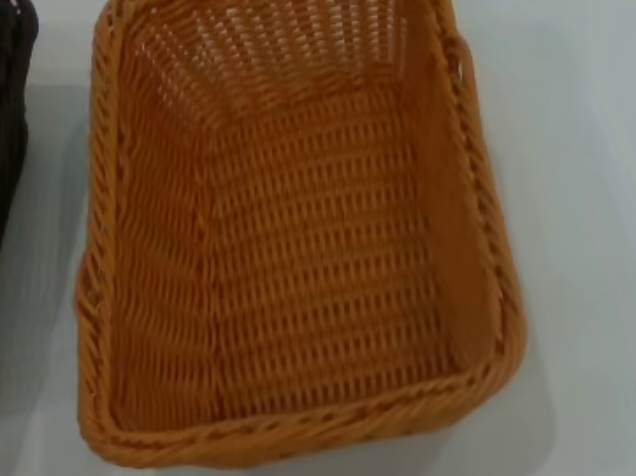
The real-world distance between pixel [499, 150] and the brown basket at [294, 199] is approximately twelve centimetres.
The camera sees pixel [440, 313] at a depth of fifty-four centimetres.
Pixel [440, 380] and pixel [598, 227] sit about seventeen centimetres from each other.
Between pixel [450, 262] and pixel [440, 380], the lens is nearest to pixel [440, 380].
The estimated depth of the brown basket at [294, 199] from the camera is sixty-one centimetres.
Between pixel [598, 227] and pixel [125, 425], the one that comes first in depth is pixel [125, 425].
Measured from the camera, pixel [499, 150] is sixty centimetres away.
